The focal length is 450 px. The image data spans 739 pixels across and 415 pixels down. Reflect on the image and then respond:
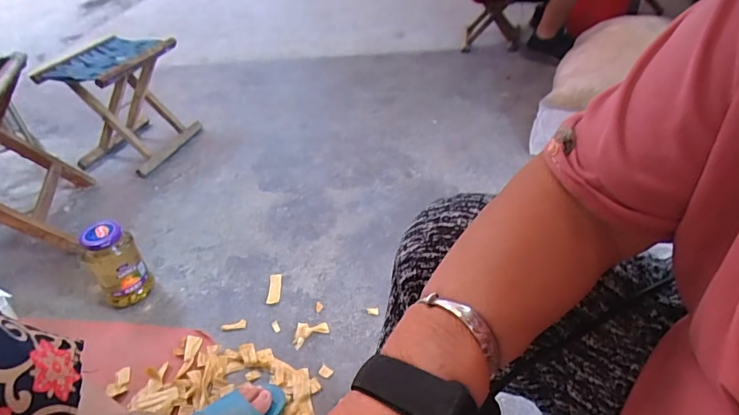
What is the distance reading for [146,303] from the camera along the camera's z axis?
3.016 ft

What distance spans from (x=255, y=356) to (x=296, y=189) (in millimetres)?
534

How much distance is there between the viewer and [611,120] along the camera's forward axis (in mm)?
250

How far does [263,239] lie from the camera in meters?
1.05

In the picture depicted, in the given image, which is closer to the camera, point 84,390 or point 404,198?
point 84,390

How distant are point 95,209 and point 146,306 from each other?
0.45 m

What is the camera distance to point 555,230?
26.6 cm

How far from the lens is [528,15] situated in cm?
250.2

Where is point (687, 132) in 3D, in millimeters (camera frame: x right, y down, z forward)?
(152, -36, 219)

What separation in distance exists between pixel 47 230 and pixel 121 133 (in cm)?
41.9

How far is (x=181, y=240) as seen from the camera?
1085mm

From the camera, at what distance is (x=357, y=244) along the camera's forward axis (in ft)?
3.37

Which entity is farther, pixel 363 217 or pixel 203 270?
pixel 363 217

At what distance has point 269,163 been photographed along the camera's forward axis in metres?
1.32

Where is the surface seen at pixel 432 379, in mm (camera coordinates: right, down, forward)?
(31, 85, 219)

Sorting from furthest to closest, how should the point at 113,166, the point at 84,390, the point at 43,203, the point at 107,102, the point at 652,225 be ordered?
1. the point at 113,166
2. the point at 107,102
3. the point at 43,203
4. the point at 84,390
5. the point at 652,225

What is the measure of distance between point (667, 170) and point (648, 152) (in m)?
0.01

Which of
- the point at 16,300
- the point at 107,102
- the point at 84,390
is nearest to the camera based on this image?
the point at 84,390

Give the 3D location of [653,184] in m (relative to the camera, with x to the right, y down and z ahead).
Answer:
(0.149, -0.012, 0.240)

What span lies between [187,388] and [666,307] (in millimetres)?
707

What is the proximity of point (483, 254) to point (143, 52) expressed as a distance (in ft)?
4.16

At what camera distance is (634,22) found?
4.631 feet

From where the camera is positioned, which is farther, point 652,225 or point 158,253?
point 158,253
